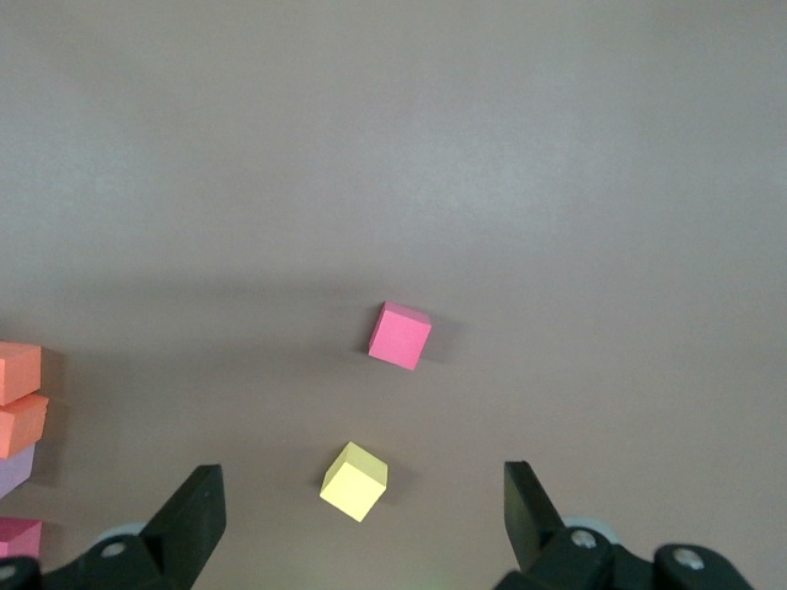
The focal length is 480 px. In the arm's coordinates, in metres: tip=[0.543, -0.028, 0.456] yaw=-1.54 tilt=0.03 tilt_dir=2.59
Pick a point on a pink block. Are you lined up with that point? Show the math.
Pink block: pixel (402, 328)
Spot straight below the gripper: (391, 292)
Offset right in the image ≈ 0.014 m
Offset up in the image ≈ -0.036 m
Image right, in the arm's axes = (cos(yaw), sin(yaw)) = (cos(-1.54), sin(-1.54)) = (0.031, -1.000)
Image up, in the arm's axes = (-sin(yaw), cos(yaw)) = (1.000, 0.031)
Move = offset right * image right + offset up * image up = 0.014 * (0.031, -1.000) + (-0.036) * (1.000, 0.031) = (-0.036, -0.015) m
New position = tip + move = (0.543, -0.028) + (-0.036, -0.015) = (0.507, -0.043) m
Length of the move = sqrt((-0.036)^2 + (-0.015)^2) = 0.039 m
Lined up (within 0.02 m)? 0.039 >= 0.02, so no
